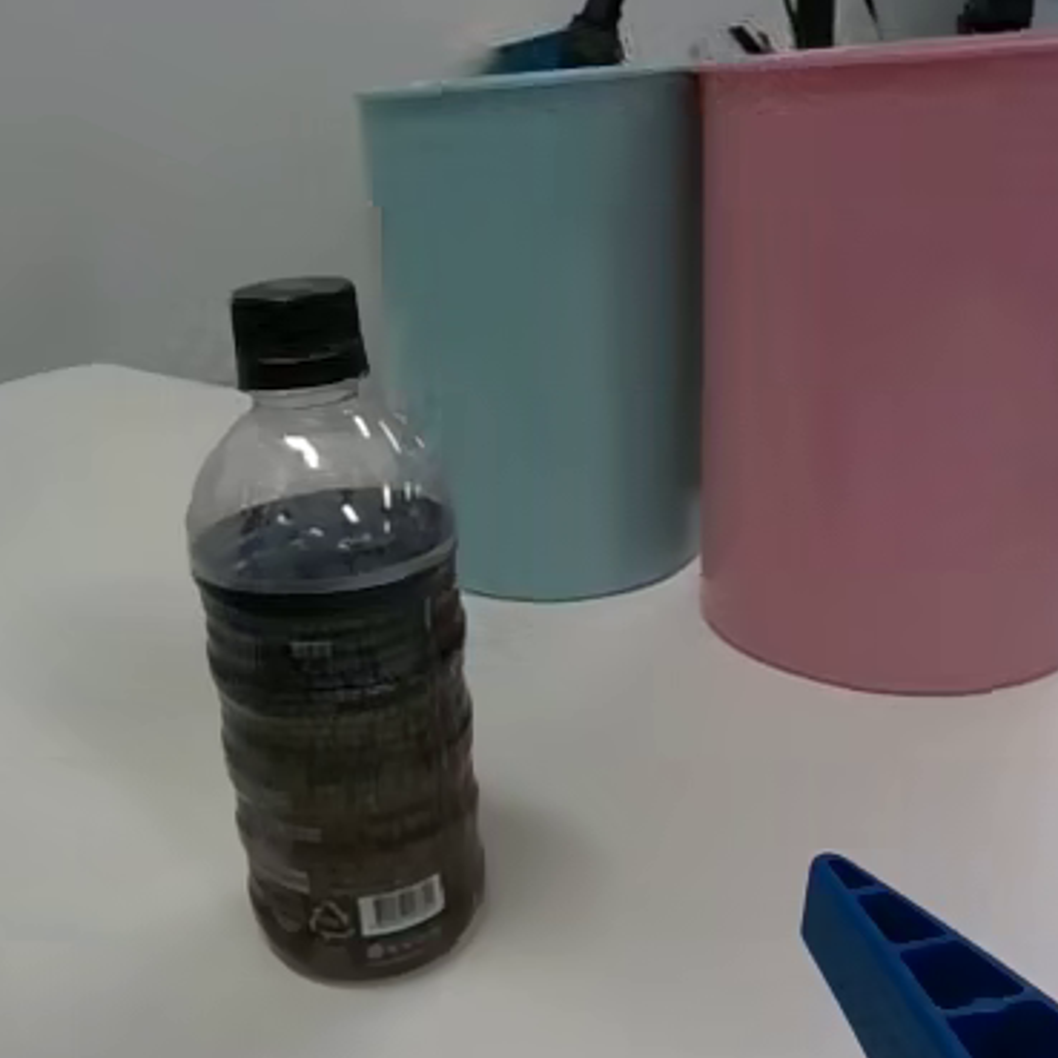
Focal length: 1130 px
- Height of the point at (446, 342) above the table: 4.7 inches
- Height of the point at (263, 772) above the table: 2.6 inches
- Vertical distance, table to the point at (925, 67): 8.5 inches
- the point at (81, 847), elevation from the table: 0.0 inches
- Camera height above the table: 8.9 inches
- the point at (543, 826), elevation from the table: 0.0 inches
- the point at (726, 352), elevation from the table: 4.7 inches
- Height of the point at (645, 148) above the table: 7.6 inches
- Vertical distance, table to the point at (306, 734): 3.2 inches
